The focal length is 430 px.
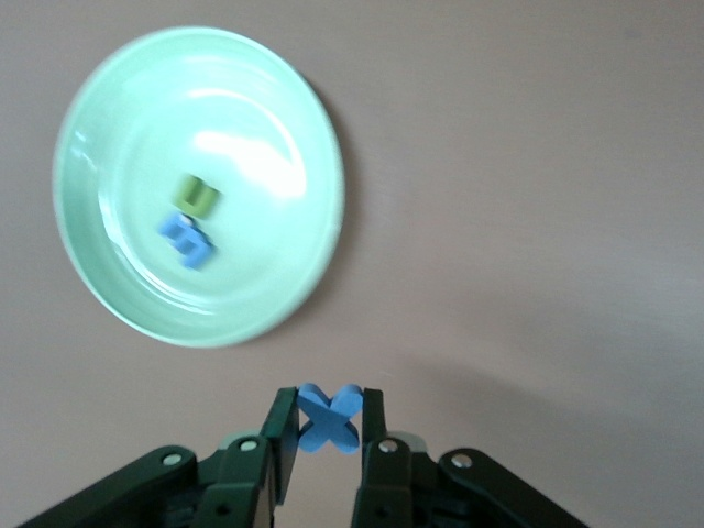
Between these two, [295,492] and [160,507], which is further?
[295,492]

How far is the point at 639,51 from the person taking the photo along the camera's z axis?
235 millimetres

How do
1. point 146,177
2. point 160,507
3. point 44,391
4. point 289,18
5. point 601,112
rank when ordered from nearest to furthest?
point 160,507, point 601,112, point 289,18, point 146,177, point 44,391

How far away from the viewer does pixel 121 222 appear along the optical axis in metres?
0.30

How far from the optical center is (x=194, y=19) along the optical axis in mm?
286

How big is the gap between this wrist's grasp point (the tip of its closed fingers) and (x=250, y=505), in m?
0.08

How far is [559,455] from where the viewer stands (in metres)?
0.26

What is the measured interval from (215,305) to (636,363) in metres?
0.27

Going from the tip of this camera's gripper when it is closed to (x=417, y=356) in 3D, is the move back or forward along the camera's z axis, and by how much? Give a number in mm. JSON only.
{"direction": "forward", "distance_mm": 109}

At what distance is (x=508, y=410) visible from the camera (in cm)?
26.5

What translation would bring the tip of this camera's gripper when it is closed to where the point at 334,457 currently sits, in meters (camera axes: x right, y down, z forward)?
(-0.004, 0.067, 0.126)

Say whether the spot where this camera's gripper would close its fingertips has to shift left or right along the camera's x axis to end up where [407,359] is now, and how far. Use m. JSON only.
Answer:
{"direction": "right", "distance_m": 0.044}

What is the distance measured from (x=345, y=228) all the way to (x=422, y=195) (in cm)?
5.3

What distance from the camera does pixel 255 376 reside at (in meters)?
0.30

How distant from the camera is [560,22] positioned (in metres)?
0.24

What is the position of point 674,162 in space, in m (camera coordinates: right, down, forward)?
(0.178, -0.059, 0.236)

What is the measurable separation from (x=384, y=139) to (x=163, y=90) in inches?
6.01

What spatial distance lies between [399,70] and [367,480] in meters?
0.24

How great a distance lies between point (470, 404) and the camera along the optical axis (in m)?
0.27

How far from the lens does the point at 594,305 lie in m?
0.25

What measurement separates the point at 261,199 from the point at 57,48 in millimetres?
194

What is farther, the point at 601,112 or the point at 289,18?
the point at 289,18

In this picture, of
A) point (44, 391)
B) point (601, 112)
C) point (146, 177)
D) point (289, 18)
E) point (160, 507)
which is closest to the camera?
point (160, 507)

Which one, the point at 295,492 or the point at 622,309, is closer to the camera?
the point at 622,309

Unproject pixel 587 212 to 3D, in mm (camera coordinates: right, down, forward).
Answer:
(135, -33, 247)

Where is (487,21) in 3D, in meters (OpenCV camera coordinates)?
(0.078, -0.146, 0.249)

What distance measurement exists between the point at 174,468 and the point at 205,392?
0.700ft
